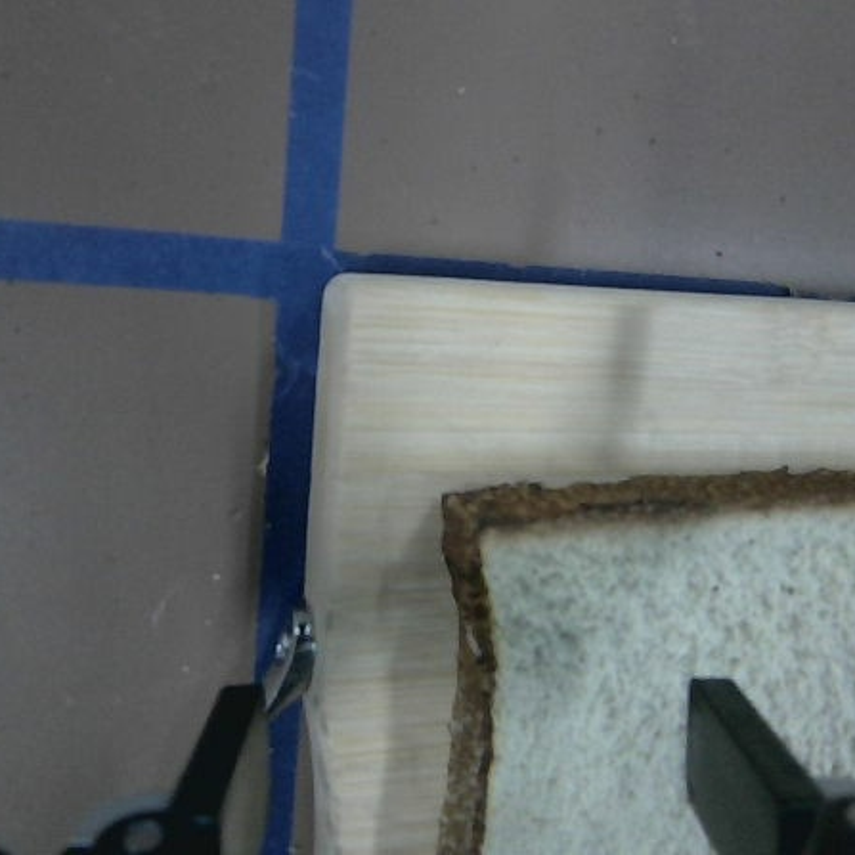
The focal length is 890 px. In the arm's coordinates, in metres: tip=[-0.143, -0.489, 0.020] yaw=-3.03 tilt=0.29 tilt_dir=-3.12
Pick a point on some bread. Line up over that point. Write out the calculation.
Bread: pixel (779, 582)
Spot straight below the gripper: (472, 716)
Error right in the image: about 0.061 m
Error up in the image: about 0.019 m
Image right, in the arm's axes = (cos(yaw), sin(yaw)) = (cos(-3.03), sin(-3.03)) = (-0.994, -0.111)
Image up, in the arm's axes = (-sin(yaw), cos(yaw)) = (0.111, -0.994)
Move = error right * image right + error up * image up = 0.061 * (-0.994, -0.111) + 0.019 * (0.111, -0.994) = (-0.059, -0.026) m
New position = tip + move = (-0.143, -0.489) + (-0.059, -0.026) = (-0.202, -0.515) m
Length of the move = sqrt((-0.059)^2 + (-0.026)^2) = 0.064 m
Already lined up (within 0.02 m)? 0.064 >= 0.02, so no
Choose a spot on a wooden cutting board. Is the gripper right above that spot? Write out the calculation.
Wooden cutting board: pixel (456, 385)
Spot straight below the gripper: (472, 716)
Error right in the image: about 0.000 m
Error up in the image: about 0.060 m
Image right, in the arm's axes = (cos(yaw), sin(yaw)) = (cos(-3.03), sin(-3.03)) = (-0.994, -0.111)
Image up, in the arm's axes = (-sin(yaw), cos(yaw)) = (0.111, -0.994)
Move = error right * image right + error up * image up = 0.000 * (-0.994, -0.111) + 0.060 * (0.111, -0.994) = (0.007, -0.060) m
New position = tip + move = (-0.143, -0.489) + (0.007, -0.060) = (-0.136, -0.549) m
Length of the move = sqrt(0.007^2 + (-0.060)^2) = 0.060 m
Lined up (within 0.02 m)? 0.060 >= 0.02, so no
